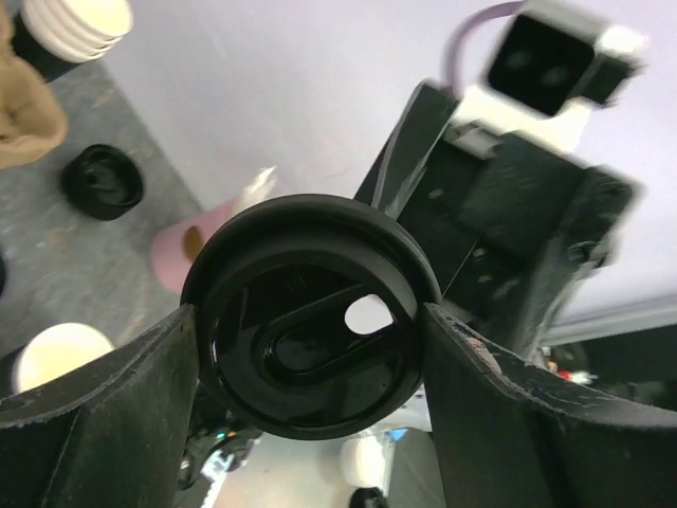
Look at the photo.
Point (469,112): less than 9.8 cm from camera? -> nope
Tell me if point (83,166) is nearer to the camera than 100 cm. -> yep
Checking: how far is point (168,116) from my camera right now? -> It's 74.4 cm away.
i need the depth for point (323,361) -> Roughly 14.9 cm from the viewpoint.
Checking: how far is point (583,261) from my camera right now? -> That's 19.0 cm.
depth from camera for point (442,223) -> 22.3 cm.
